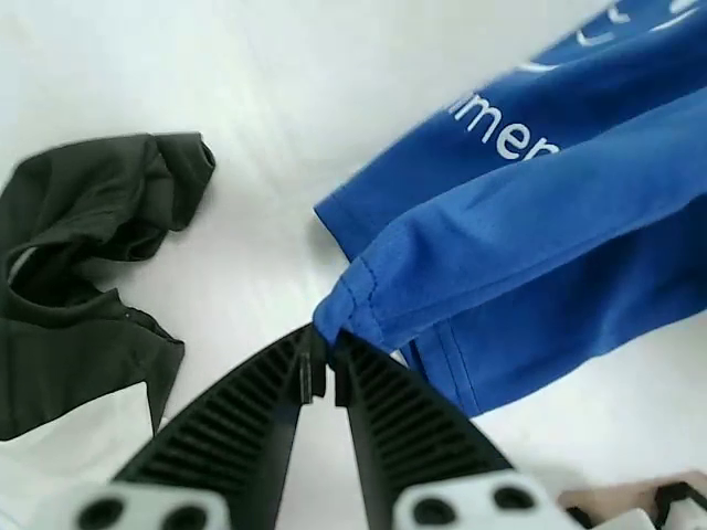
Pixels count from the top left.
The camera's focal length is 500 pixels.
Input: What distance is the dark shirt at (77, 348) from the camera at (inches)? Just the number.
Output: 9.6
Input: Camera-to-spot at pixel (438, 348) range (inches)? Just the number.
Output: 9.7
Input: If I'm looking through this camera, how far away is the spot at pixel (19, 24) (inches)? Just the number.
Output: 10.8
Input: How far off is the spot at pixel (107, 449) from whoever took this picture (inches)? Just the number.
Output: 10.7
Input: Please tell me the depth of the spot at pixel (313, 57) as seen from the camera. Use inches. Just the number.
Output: 9.7
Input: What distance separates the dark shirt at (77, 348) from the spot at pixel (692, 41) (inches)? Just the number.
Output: 12.0
